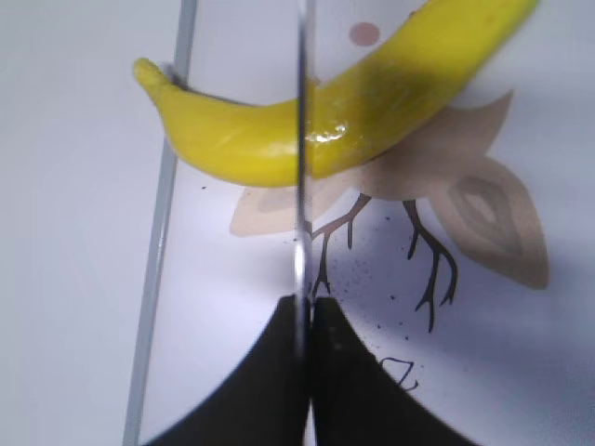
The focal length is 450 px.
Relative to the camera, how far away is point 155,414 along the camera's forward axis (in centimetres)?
22.1

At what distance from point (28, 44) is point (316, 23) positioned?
0.14 m

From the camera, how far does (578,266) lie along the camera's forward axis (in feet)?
0.63

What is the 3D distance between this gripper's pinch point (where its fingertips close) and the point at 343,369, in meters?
0.04

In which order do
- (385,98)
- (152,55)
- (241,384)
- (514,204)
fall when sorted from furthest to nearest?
(152,55) > (514,204) > (385,98) > (241,384)

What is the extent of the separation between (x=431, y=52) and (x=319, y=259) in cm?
9.7

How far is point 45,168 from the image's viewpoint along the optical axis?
232 millimetres

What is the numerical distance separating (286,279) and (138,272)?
0.07m

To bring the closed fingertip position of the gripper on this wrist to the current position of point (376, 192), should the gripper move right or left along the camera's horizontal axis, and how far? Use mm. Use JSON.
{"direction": "right", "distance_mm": 32}

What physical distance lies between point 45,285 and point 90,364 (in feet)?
0.15

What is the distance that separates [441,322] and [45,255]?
0.641 ft

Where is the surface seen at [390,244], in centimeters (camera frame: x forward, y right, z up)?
(20.2, 4.0, -1.6)

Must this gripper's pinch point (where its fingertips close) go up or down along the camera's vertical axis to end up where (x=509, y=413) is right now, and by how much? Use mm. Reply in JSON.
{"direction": "down", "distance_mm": 55}

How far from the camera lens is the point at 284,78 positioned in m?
0.21

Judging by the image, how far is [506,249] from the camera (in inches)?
7.70

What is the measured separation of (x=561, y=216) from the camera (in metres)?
0.19

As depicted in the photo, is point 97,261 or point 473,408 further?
point 97,261

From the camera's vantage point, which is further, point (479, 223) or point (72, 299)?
point (72, 299)

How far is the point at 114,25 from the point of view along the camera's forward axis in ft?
0.73

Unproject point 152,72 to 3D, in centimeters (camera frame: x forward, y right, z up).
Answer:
(19.7, -6.3, 5.9)

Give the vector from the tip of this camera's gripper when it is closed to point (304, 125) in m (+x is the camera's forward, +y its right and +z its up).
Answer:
(0.056, 0.000, 0.065)

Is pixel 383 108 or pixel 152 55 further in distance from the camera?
pixel 152 55

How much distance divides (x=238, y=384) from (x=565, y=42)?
0.635 feet

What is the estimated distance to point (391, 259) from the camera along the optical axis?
0.664ft

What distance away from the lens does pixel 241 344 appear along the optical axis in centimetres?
21.4

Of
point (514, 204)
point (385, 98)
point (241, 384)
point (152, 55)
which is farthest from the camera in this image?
point (152, 55)

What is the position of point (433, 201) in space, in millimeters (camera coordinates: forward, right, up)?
(199, 58, 4)
